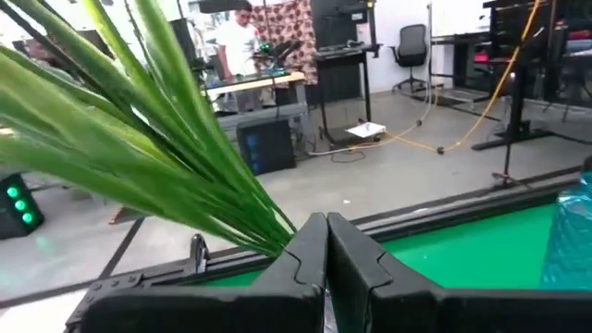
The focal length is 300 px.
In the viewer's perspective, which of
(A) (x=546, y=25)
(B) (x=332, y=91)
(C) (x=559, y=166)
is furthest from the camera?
(B) (x=332, y=91)

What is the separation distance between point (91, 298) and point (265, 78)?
266.8cm

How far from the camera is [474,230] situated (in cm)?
37.7

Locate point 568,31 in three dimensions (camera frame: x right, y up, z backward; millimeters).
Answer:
(1564, 799, -1724)

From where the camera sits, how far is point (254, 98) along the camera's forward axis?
2981 millimetres

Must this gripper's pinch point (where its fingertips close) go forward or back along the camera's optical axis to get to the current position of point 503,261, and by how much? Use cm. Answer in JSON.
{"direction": "forward", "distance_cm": 21.4}

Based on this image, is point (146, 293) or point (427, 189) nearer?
point (146, 293)

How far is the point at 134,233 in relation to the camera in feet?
7.179

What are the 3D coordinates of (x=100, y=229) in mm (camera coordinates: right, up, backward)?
(-1548, -471, -2315)

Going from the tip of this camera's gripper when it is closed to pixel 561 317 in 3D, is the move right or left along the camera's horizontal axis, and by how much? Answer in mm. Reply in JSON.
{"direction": "right", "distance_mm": 21}

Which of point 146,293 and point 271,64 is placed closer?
point 146,293

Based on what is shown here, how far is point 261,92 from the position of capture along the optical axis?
2.960 m

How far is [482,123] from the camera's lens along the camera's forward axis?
10.306 ft

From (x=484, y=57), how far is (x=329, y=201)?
5.274 feet

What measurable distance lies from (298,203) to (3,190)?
2.362 m

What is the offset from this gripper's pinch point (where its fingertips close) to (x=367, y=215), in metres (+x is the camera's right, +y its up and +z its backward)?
(0.437, -0.283, -1.840)

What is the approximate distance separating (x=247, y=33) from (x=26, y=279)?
2.614m

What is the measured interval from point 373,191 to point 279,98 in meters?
1.370

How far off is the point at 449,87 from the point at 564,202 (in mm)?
4639

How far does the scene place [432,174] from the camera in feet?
7.635

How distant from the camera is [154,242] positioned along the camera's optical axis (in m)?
2.028

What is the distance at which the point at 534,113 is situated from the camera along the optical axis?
303.7 centimetres

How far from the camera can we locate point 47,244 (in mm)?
2231

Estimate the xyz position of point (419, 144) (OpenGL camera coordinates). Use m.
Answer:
(1.174, 0.241, -2.910)

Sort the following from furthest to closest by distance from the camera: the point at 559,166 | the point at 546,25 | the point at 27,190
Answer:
the point at 27,190 → the point at 559,166 → the point at 546,25

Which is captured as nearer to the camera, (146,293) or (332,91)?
(146,293)

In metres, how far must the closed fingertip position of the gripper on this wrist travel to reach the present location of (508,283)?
0.290
